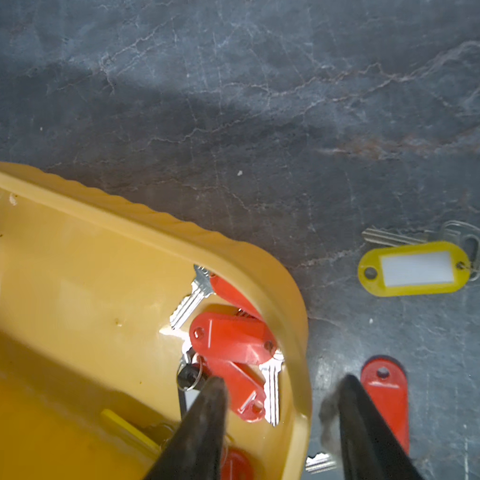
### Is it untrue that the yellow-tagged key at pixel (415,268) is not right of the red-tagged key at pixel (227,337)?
yes

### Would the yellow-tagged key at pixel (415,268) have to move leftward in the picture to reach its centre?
yes

